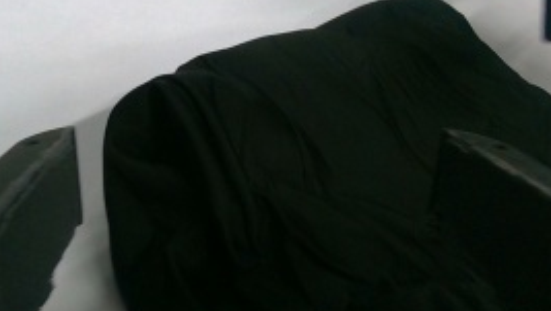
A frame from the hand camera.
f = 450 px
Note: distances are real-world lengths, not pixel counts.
What's the straight distance from the spot at pixel (81, 246) over to the spot at pixel (263, 106)?
~0.081 metres
The spot at pixel (277, 52) or the spot at pixel (339, 21): which one is nearer the camera?
the spot at pixel (277, 52)
I want to know how far the spot at pixel (81, 246) is from the camera.
~0.121 metres
Which of the two, the spot at pixel (432, 23) or the spot at pixel (263, 106), is further from the camera?
the spot at pixel (432, 23)
Say the depth of the spot at pixel (147, 223).
~0.114 metres
Could you work out the distance between the spot at pixel (366, 225) and the spot at pixel (147, 223)?
~0.080 metres
What distance separates the spot at pixel (366, 225) from the camera?
~0.162 metres
I'd like to know the distance between the spot at pixel (277, 52) and the spot at pixel (432, 23).
~0.104 metres
